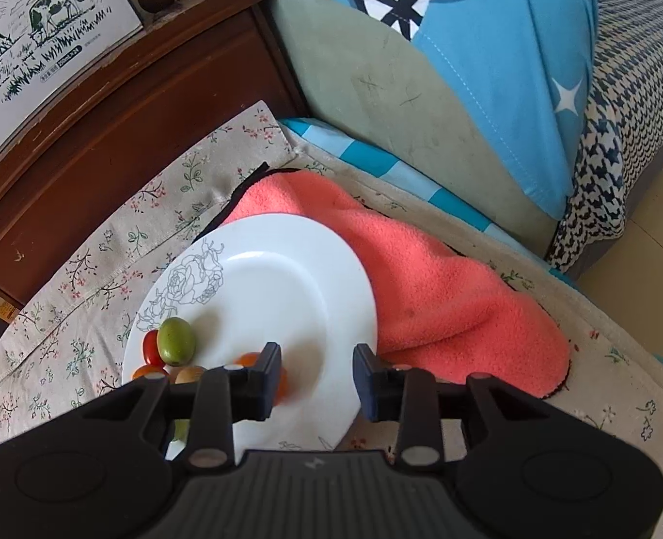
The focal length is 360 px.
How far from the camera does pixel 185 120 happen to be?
336mm

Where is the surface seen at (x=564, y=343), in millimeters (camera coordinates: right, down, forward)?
(130, 41, 167)

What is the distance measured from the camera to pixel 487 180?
229mm

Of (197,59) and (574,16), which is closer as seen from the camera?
(574,16)

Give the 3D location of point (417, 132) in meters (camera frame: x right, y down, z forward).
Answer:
(0.069, -0.109, 0.267)

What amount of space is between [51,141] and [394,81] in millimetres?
312

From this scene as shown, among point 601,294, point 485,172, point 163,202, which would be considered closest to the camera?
point 485,172

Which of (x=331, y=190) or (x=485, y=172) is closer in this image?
(x=485, y=172)

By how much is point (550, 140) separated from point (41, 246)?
476 millimetres

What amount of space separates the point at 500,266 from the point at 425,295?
0.066 metres

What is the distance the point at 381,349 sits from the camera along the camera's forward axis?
0.636 ft

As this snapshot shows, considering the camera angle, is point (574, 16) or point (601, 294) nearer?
point (574, 16)

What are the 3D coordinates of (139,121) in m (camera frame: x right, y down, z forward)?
(-0.192, -0.150, 0.306)

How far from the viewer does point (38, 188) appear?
0.901 ft

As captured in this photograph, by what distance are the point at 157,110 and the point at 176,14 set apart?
0.103 meters

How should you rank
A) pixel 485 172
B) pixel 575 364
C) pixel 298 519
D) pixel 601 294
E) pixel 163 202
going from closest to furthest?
pixel 298 519
pixel 575 364
pixel 485 172
pixel 163 202
pixel 601 294

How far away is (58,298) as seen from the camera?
0.318 m

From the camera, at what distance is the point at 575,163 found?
20.8cm

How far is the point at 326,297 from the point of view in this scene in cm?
21.8

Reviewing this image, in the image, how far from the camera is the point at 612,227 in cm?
29.1

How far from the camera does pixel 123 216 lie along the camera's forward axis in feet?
1.075

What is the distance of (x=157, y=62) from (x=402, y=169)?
0.259 meters

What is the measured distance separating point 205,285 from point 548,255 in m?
0.285
